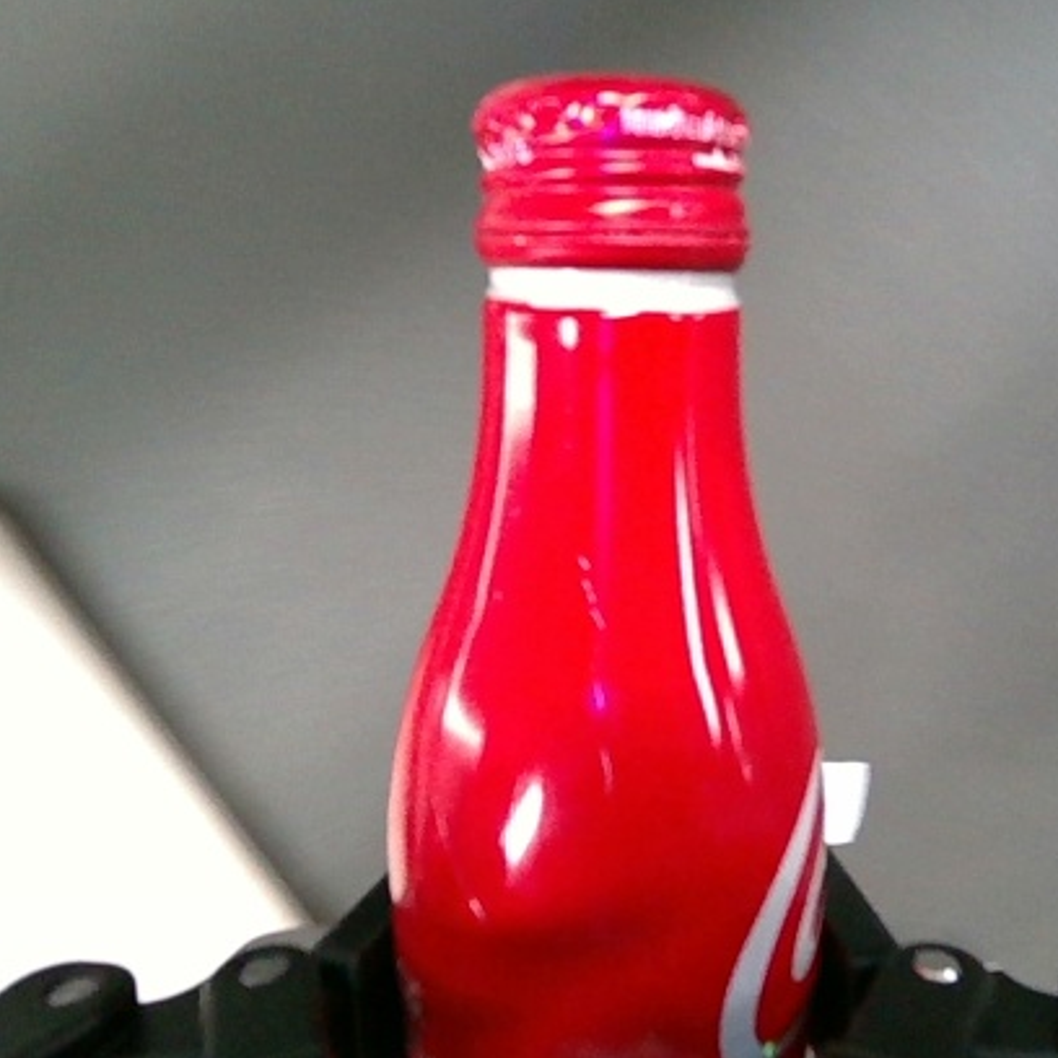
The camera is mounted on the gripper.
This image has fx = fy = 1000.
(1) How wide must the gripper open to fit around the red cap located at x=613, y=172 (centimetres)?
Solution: I'd say 1.6 centimetres.
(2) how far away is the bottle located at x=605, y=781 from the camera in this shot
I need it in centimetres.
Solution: 9.1 centimetres or so.
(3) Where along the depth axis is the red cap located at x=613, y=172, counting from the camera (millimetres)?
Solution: 89 millimetres.
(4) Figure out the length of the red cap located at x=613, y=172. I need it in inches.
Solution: around 0.9 inches
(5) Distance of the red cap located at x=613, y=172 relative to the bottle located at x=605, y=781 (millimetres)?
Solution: About 55 millimetres, straight-line.
